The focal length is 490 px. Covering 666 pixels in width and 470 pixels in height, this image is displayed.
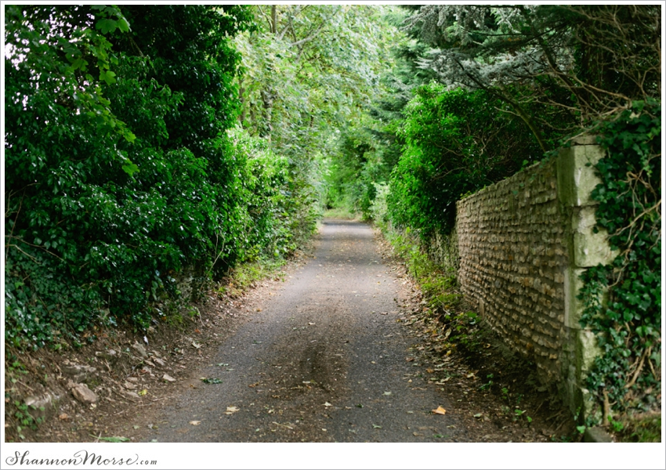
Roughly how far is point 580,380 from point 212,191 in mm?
5978

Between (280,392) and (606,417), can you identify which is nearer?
(606,417)

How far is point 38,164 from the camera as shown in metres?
5.24

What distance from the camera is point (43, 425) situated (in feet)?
14.5

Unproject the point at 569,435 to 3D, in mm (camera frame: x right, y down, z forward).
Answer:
(2145, 1818, 4406)

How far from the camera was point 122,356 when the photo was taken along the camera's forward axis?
20.2ft

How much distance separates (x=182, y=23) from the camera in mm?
8109

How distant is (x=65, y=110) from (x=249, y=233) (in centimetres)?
706

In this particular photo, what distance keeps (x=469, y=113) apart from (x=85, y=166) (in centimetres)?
741

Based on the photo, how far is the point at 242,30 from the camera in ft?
27.6

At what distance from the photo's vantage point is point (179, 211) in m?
6.96

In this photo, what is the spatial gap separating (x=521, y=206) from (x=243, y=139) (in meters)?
7.73

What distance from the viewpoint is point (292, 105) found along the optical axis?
53.6 feet

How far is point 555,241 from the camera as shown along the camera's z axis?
484 cm

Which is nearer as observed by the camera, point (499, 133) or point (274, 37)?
point (499, 133)

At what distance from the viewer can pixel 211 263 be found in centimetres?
981

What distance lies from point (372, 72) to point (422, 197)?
908 cm

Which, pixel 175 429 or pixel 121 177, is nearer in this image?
pixel 175 429

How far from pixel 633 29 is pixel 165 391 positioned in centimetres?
666

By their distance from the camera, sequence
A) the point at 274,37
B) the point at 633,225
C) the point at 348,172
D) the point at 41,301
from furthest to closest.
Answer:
1. the point at 348,172
2. the point at 274,37
3. the point at 41,301
4. the point at 633,225

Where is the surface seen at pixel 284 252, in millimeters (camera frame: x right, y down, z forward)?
(-1698, 611, 16828)

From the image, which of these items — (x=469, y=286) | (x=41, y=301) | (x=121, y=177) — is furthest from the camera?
(x=469, y=286)

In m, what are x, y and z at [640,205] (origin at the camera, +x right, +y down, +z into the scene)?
(2.64, -0.25, 4.16)
